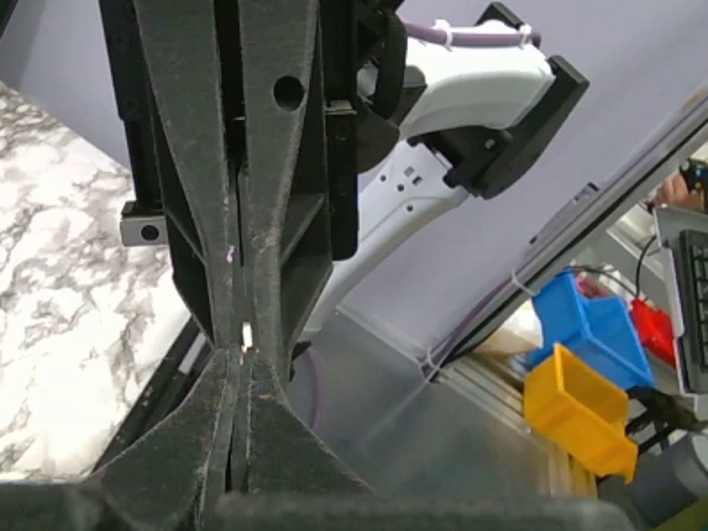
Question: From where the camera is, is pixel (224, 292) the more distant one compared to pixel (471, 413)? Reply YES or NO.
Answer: NO

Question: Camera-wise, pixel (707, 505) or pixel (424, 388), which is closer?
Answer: pixel (424, 388)

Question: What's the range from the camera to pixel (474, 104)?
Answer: 45.2 centimetres

